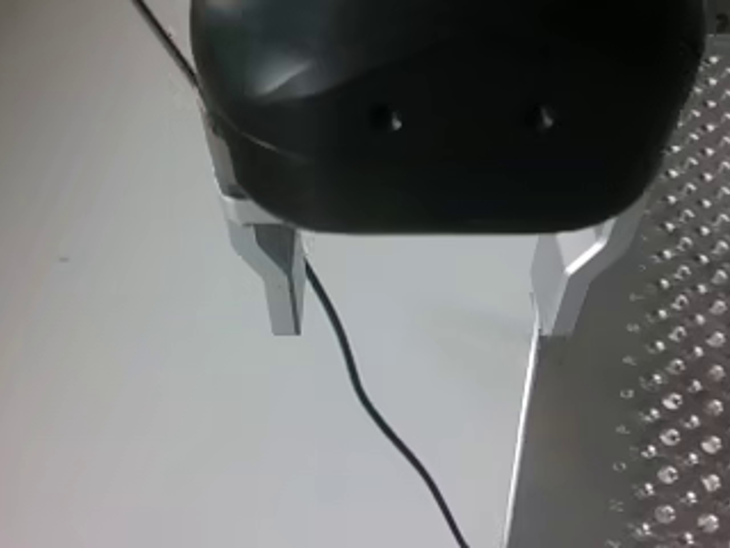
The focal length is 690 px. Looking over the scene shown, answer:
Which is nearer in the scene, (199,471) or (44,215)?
(199,471)

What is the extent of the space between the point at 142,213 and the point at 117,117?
0.923 feet

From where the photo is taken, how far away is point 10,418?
1175 millimetres

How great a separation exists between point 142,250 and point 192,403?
1.139 ft

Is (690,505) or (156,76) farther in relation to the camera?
(156,76)

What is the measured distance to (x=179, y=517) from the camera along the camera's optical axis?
1040 millimetres

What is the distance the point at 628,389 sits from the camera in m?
0.376

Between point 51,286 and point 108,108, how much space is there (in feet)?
1.460

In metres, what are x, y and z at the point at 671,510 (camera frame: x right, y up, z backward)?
(0.152, -0.117, -0.342)

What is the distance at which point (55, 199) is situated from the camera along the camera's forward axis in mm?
1422

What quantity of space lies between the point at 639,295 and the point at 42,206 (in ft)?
4.294

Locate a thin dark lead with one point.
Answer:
[368, 400]

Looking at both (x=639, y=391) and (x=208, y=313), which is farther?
(x=208, y=313)

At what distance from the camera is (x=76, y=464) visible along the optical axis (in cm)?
111.6

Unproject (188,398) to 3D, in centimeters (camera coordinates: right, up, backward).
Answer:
(-29.2, -20.5, -114.0)

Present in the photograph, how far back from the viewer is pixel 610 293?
0.406 meters

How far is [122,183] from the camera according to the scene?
141.6 cm

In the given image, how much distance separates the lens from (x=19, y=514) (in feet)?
3.572
